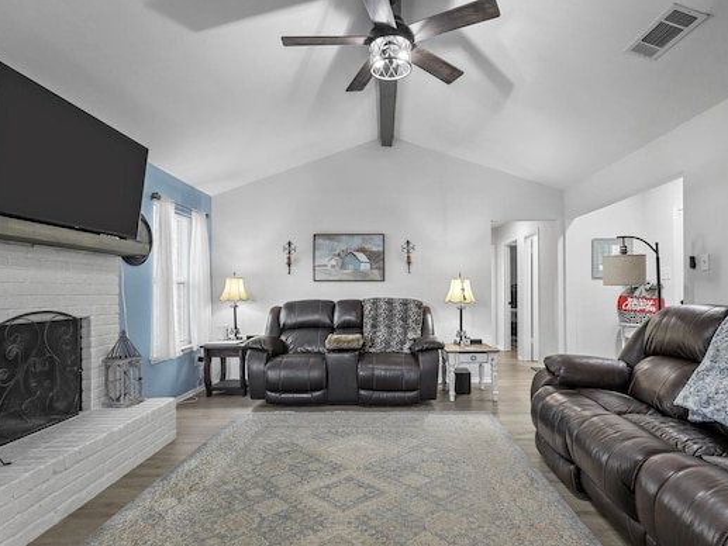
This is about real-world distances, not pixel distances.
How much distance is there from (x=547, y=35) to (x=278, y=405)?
3665 millimetres

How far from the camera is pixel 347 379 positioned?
172 inches

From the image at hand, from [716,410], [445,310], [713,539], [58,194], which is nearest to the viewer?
[713,539]

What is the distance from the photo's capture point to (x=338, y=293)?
573 cm

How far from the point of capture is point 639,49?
2.81 meters

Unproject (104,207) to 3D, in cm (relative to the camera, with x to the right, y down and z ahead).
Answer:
(-165, -41, 304)

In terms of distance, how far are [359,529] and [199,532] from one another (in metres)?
0.72

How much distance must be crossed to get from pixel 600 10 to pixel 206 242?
444 cm

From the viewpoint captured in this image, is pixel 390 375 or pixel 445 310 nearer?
pixel 390 375

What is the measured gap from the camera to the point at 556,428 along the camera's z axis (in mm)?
2460

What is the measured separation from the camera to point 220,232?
578cm

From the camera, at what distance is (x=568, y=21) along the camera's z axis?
2733 mm

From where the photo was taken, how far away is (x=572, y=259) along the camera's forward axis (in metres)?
5.80

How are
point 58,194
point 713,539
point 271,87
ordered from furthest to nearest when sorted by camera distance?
point 271,87 → point 58,194 → point 713,539

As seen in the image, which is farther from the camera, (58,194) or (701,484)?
(58,194)

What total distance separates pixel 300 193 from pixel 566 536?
466cm

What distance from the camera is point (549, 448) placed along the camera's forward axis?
273 centimetres

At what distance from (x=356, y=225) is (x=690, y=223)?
3.44m

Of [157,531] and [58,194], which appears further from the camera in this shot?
[58,194]

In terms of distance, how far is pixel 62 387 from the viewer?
2.92 meters

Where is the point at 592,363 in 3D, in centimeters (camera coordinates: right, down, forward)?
(146, 58, 295)

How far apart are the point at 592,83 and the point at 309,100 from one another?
226cm

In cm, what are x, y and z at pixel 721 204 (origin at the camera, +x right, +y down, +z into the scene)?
(237, -45, 304)
